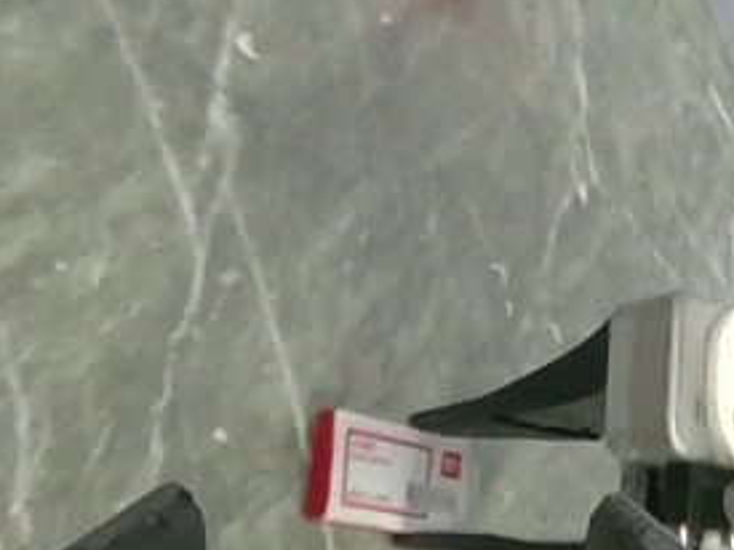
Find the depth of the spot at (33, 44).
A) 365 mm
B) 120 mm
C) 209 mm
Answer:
A
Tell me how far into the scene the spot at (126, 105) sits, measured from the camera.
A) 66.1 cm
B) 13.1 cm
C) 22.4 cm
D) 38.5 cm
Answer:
D
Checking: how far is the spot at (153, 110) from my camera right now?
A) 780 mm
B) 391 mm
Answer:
B
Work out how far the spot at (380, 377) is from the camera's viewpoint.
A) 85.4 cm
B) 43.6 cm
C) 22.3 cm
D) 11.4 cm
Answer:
B
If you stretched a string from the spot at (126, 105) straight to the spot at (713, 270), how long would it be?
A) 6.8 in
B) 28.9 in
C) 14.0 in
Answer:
C
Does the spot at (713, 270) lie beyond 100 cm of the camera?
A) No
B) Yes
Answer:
A
